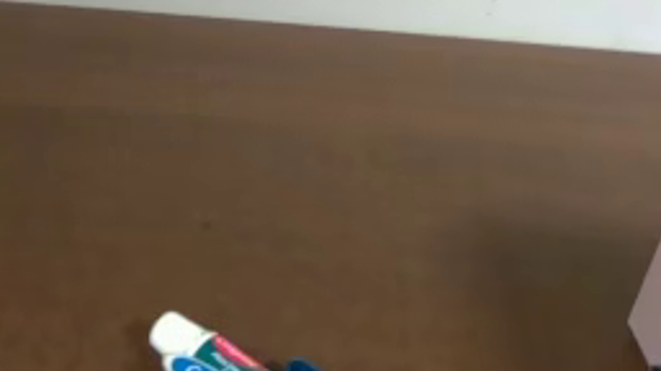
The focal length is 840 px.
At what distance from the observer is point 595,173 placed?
49.2cm

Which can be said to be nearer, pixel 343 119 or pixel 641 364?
pixel 641 364

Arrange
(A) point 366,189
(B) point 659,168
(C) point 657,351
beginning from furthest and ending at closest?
(B) point 659,168, (A) point 366,189, (C) point 657,351

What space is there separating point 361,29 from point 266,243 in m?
0.269

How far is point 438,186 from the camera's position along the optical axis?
1.519 feet

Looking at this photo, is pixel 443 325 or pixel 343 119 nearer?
pixel 443 325

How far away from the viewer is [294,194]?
1.442 ft

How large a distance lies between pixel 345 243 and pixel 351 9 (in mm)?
259

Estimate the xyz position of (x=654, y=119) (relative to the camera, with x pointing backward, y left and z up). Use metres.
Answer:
(-0.555, -0.204, 0.043)

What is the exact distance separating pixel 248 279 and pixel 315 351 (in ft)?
0.165

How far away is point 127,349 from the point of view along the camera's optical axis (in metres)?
0.335

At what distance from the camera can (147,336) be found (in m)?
0.344

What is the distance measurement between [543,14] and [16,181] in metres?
0.396

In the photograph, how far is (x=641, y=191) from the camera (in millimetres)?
482

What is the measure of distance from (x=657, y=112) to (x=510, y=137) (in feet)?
0.384

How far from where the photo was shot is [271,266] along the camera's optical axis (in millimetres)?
390

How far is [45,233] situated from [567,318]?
0.242 metres

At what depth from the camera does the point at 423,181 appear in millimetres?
466

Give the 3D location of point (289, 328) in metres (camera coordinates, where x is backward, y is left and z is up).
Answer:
(-0.358, 0.018, -0.060)

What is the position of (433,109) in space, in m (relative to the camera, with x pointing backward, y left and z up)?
(-0.536, -0.063, 0.049)

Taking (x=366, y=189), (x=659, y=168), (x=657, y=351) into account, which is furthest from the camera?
(x=659, y=168)

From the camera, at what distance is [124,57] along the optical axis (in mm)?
548
